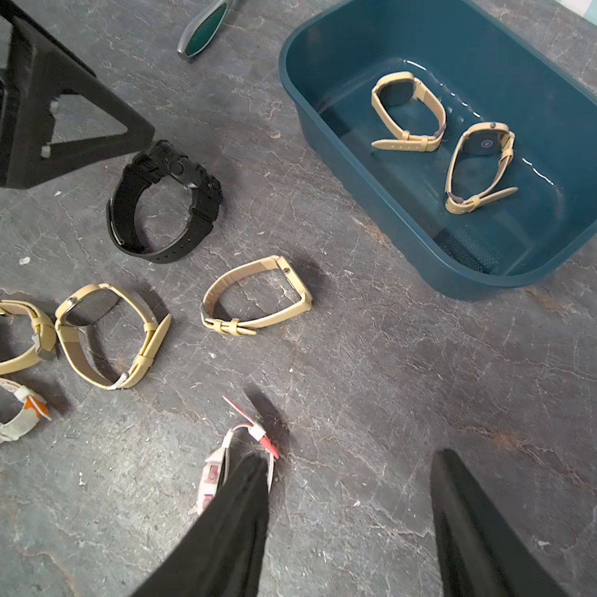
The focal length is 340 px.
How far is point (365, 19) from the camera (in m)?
0.284
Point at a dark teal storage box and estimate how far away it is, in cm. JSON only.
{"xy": [574, 170], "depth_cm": 25.9}
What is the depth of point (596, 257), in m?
0.265
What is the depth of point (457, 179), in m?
0.285
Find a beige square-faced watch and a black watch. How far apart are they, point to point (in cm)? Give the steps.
Beige square-faced watch: pixel (240, 328), depth ≈ 22.8 cm
Black watch: pixel (160, 162), depth ≈ 24.0 cm
Gap in the image plane ≈ 12.5 cm
Depth gap = 24.0 - 22.8 = 1.2 cm
Straight-line distance = √(gap in the image plane² + depth gap²) = √(12.5² + 1.2²) = 12.6 cm
